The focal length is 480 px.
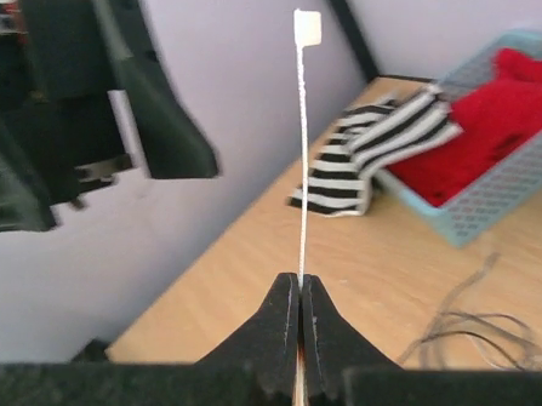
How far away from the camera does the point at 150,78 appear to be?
0.791 ft

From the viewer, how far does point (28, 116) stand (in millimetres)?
246

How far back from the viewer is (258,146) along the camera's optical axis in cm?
90.1

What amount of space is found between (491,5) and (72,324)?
0.82m

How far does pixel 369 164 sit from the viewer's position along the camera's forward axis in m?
0.62

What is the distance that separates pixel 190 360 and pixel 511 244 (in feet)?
1.49

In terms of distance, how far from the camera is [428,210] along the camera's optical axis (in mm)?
514

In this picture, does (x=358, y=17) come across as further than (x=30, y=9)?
Yes

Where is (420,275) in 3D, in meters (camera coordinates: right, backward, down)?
(0.182, -0.563, 0.089)

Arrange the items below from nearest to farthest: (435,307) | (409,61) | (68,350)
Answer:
1. (435,307)
2. (68,350)
3. (409,61)

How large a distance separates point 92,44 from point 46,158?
64 millimetres

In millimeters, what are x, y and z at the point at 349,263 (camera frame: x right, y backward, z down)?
(108, -640, 83)

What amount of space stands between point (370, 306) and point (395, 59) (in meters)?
0.54

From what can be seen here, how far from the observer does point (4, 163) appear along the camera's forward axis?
0.19 meters

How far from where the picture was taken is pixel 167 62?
2.563 ft

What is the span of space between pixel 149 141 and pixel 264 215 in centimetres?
58.3

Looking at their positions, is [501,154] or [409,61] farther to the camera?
[409,61]

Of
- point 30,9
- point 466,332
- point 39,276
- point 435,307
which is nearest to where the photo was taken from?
point 30,9

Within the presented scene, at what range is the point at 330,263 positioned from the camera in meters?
0.66

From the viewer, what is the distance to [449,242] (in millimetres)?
571

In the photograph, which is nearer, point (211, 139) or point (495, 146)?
point (495, 146)

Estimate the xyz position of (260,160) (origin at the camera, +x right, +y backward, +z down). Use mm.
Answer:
(-19, -910, -79)

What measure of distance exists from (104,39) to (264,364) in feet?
0.75
